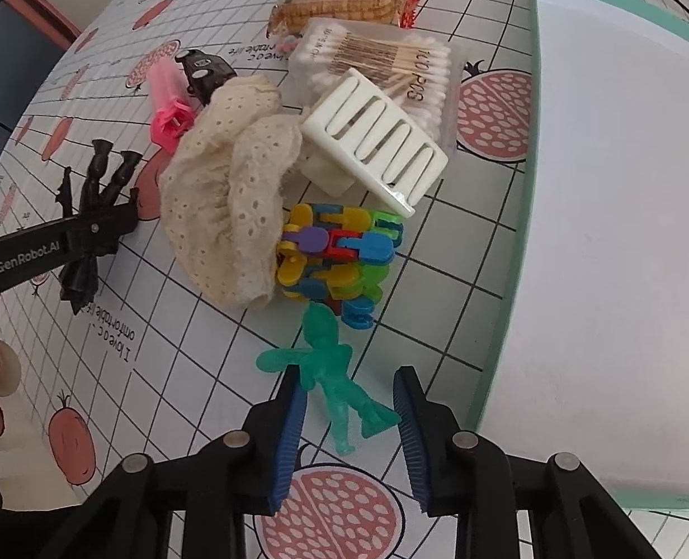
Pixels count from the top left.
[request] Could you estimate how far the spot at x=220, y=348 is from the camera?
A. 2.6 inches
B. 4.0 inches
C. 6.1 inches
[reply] C
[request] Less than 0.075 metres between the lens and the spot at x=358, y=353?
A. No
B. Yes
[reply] A
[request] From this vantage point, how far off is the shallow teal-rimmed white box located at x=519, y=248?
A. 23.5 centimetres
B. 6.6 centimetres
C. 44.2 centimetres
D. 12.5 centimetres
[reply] D
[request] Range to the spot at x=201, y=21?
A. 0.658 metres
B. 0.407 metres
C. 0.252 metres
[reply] C
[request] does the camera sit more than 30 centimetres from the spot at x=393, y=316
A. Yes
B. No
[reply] B
